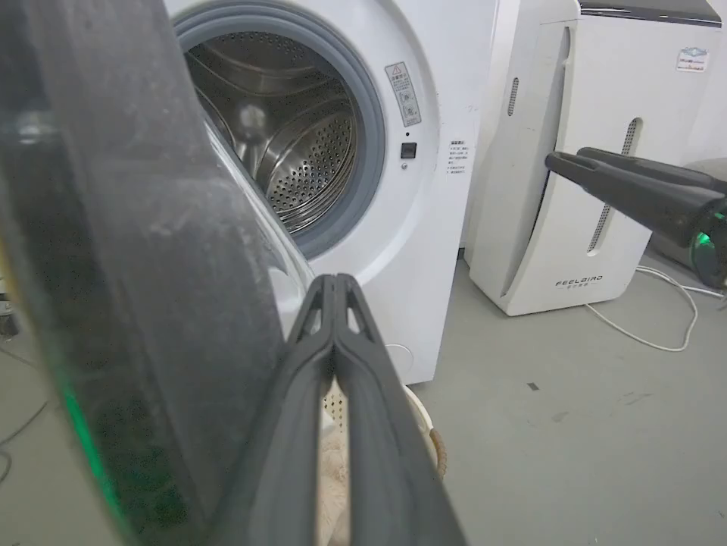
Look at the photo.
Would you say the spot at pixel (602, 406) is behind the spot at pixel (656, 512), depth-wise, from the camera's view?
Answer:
Yes.
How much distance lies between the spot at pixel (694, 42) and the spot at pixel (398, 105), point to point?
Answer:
Just about 69.1 centimetres.
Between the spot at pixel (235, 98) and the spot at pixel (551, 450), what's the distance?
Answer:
It comes to 91.3 centimetres.
